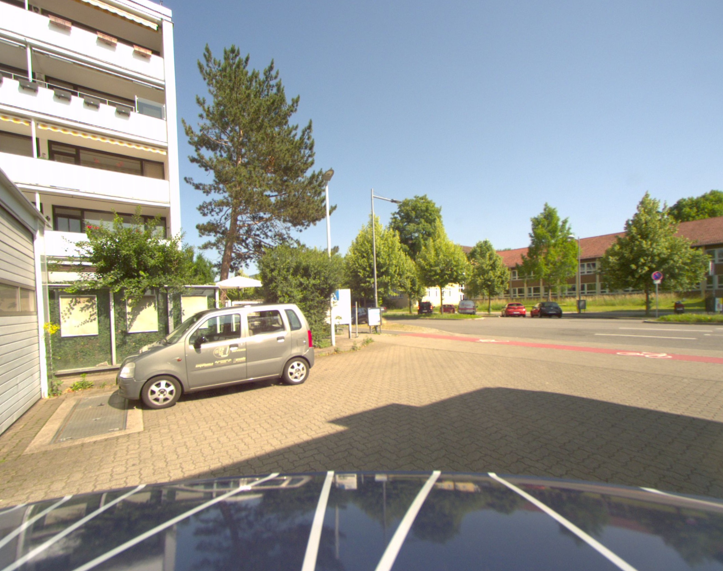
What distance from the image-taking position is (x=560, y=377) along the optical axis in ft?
23.0

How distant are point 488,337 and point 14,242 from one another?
17.8 metres

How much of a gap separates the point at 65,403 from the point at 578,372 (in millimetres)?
10654

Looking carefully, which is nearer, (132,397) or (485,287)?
(132,397)

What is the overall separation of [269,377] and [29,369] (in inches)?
164

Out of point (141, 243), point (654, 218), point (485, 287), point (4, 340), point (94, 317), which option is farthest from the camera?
point (485, 287)

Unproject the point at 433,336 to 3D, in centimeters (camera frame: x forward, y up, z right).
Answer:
(1771, -289, 391)

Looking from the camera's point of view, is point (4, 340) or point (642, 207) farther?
point (642, 207)

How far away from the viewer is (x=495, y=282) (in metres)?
33.4

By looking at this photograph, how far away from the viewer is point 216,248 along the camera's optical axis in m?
13.9

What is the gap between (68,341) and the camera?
5.92 metres

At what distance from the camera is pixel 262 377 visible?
216 inches

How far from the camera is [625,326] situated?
19.5 m

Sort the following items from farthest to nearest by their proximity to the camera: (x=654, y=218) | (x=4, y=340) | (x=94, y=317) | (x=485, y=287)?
1. (x=485, y=287)
2. (x=654, y=218)
3. (x=94, y=317)
4. (x=4, y=340)

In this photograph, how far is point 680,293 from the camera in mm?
41134

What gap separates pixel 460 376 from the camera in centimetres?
737

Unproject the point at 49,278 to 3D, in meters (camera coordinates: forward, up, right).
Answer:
(5.90, 0.16, -6.44)

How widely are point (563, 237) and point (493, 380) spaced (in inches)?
1840

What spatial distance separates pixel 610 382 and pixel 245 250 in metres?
19.5

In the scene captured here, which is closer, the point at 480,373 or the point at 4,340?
the point at 4,340

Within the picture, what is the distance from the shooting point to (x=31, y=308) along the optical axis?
5.01 m

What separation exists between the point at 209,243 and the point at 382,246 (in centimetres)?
1293

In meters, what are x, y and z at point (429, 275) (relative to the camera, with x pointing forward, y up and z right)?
(28.53, 0.75, 5.86)
